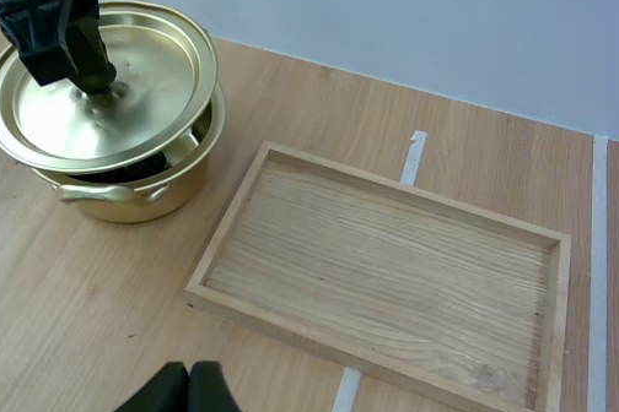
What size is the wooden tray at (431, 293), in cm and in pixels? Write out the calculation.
Real span ≈ 25.9 cm
Edges: (228, 212), (563, 342)
Span in the image = √((563 − 228)² + (342 − 212)²) = 359 px
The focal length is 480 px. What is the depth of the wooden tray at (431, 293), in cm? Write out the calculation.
Depth = focal length × real span ÷ span in the image = 480 × 25.9 ÷ 359 = 34.6 cm
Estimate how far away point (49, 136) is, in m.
0.34
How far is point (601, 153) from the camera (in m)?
0.45
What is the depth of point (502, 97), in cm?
46.7
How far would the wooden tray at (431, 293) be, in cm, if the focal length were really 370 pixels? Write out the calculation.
Depth = focal length × real span ÷ span in the image = 370 × 25.9 ÷ 359 = 26.7 cm
